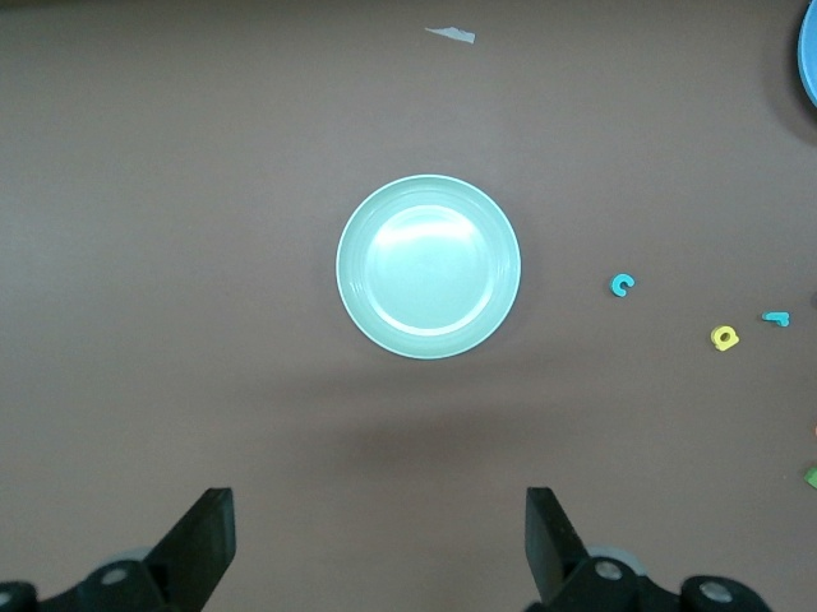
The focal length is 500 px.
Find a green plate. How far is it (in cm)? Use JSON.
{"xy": [428, 267], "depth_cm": 55.1}
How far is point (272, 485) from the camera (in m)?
0.58
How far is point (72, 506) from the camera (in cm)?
58.9
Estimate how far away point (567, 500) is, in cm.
57.6
